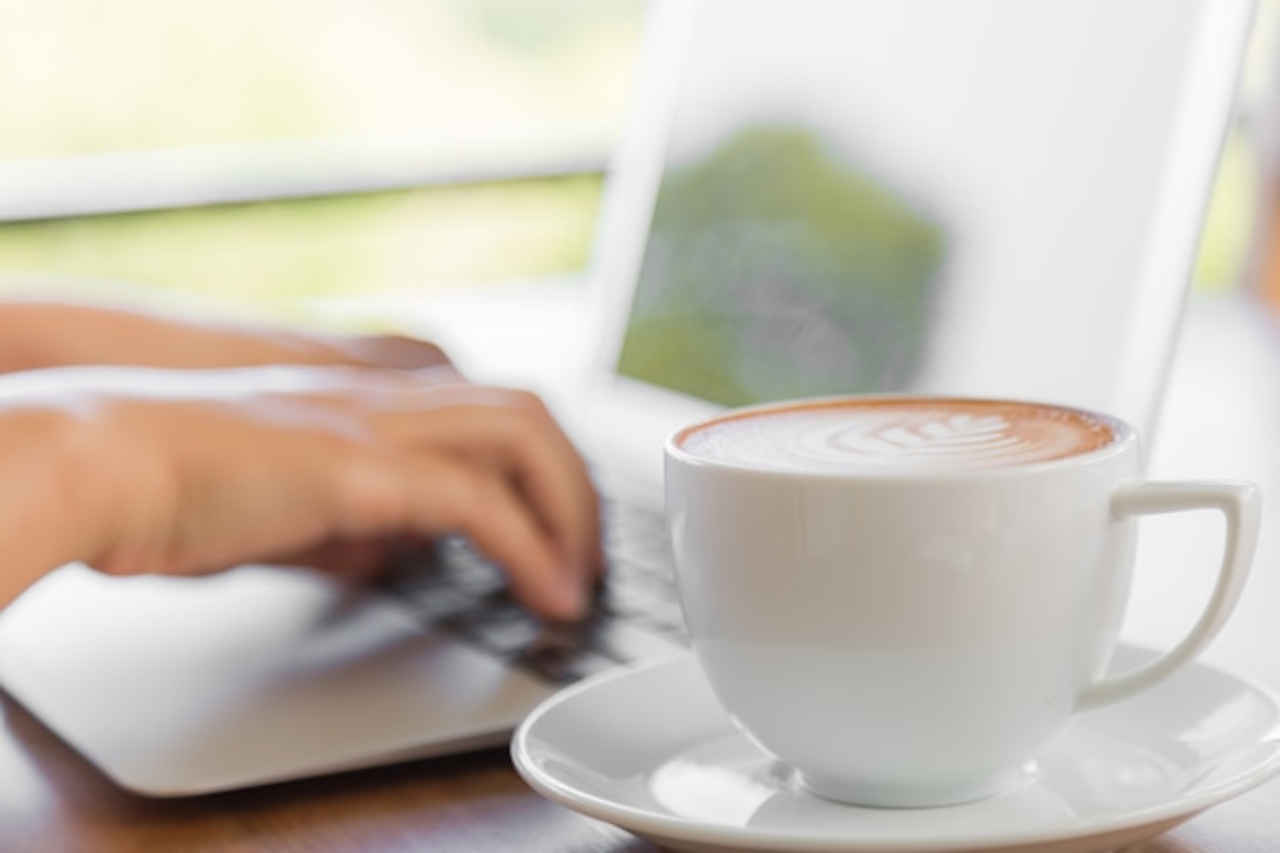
Question: I'd like to know the width of the cup handle. (in metres)
Answer: Approximately 0.033 m.

Question: Tell me how far into the scene the white ceramic cup at pixel (923, 581) sits, measured from the camera. (in metres)
Answer: Approximately 0.606 m.

Question: Please tell me how long the cup handle is. (in metres)
Answer: Approximately 0.053 m.

Question: Estimate the real-world distance between the white ceramic cup at pixel (923, 581) and the cup handle at pixel (1223, 590). (in metres)
Answer: Approximately 0.067 m.

Question: How wide is the white ceramic cup at pixel (923, 581), so I know how far to open the claw? (in metres)
Answer: Approximately 0.091 m.

